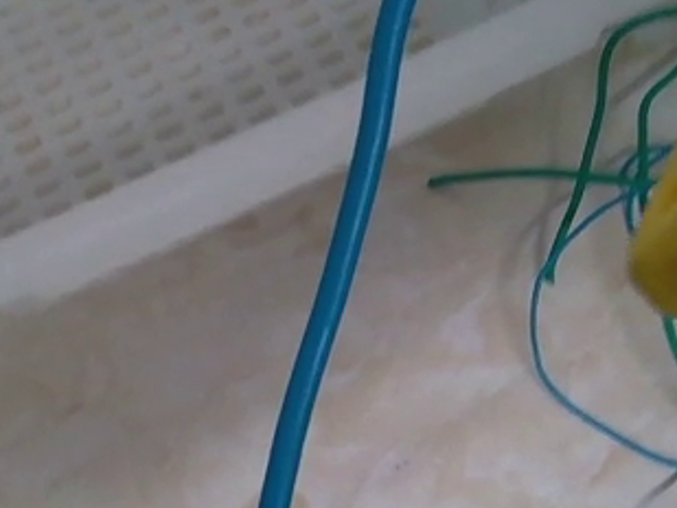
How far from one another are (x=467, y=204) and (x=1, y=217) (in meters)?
0.16

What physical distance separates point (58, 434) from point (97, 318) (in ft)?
0.14

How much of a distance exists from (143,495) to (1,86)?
159 mm

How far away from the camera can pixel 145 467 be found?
0.871 feet

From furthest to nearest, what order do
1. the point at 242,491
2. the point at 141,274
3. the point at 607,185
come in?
the point at 607,185 → the point at 141,274 → the point at 242,491

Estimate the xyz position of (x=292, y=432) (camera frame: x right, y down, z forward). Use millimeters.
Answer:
(-4, 17, 81)

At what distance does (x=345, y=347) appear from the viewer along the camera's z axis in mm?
285

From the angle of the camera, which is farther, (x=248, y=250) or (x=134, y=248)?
(x=248, y=250)

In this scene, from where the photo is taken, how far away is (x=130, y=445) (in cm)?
26.8

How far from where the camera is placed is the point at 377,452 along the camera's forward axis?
0.27 metres

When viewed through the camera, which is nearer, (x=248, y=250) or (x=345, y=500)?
(x=345, y=500)

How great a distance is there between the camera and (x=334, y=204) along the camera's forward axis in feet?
1.00

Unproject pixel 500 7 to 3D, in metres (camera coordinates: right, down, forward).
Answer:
(0.052, -0.080, 0.300)

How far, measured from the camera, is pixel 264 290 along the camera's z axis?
291 millimetres

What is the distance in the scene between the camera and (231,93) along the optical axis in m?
0.31

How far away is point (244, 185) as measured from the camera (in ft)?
0.62

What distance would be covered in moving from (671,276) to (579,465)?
0.15 m
